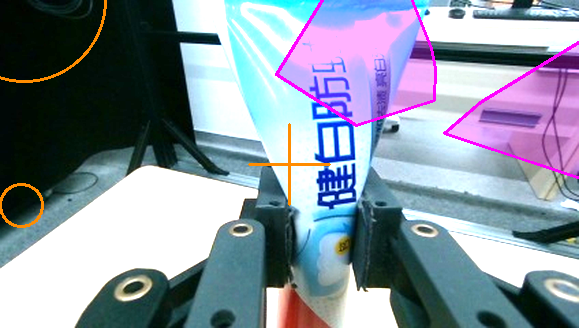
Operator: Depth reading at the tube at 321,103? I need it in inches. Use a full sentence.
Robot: The camera sees the tube at 321,103 at a depth of 2.9 inches.
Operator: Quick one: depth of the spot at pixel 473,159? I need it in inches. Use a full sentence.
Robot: The distance from the camera to the spot at pixel 473,159 is 66.9 inches.
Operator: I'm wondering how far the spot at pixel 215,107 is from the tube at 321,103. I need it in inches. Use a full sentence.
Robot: The straight-line distance between the tube at 321,103 and the spot at pixel 215,107 is 69.6 inches.
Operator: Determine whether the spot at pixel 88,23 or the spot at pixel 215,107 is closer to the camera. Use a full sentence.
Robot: Of the spot at pixel 88,23 and the spot at pixel 215,107, the shallower in depth is the spot at pixel 88,23.
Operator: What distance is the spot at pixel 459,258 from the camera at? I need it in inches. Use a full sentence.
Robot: The distance between the lens and the spot at pixel 459,258 is 2.4 inches.
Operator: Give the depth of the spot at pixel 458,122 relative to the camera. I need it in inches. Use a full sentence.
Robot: The spot at pixel 458,122 lies at roughly 53.5 inches from the camera.
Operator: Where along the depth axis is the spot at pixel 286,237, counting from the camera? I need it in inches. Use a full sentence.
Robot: In this image, the depth of the spot at pixel 286,237 is roughly 3.1 inches.
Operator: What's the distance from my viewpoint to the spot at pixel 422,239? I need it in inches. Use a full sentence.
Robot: The camera is separated from the spot at pixel 422,239 by 2.7 inches.
